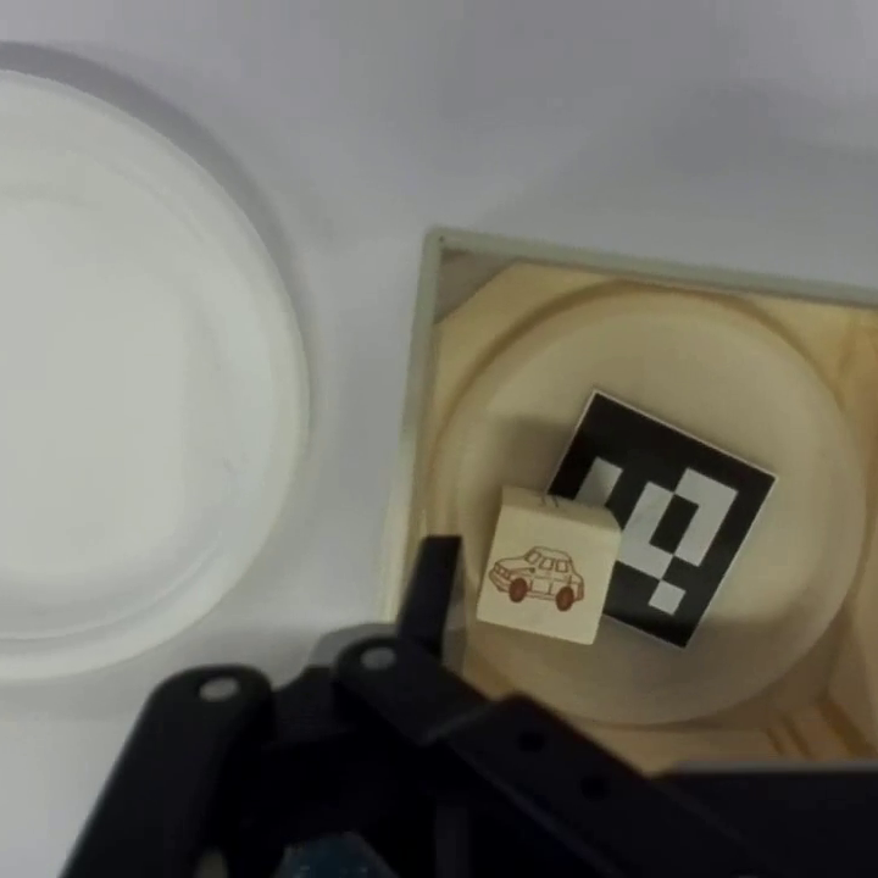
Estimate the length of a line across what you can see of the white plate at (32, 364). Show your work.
Real size ≈ 15.0 cm
Edge pixels: (29, 77), (29, 679)
Size in the image = 679 − 77 = 602 px
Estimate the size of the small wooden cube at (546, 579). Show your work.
Real size ≈ 3.2 cm
Edge pixels: (534, 632), (565, 500)
Size in the image = √((565 − 534)² + (632 − 500)²) = 136 px
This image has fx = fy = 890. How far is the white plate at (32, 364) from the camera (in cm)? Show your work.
Distance from the camera = focal length × real size / size in the image = 890 × 15.0 / 602 = 22.2 cm
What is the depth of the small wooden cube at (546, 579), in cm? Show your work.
Distance from the camera = focal length × real size / size in the image = 890 × 3.2 / 136 = 20.9 cm
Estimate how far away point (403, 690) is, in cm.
10.9
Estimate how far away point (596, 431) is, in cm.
23.2
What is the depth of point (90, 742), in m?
0.25
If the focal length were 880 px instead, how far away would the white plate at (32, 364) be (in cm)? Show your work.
Distance from the camera = focal length × real size / size in the image = 880 × 15.0 / 602 = 21.9 cm
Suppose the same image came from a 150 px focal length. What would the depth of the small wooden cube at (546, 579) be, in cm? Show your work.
Distance from the camera = focal length × real size / size in the image = 150 × 3.2 / 136 = 3.5 cm
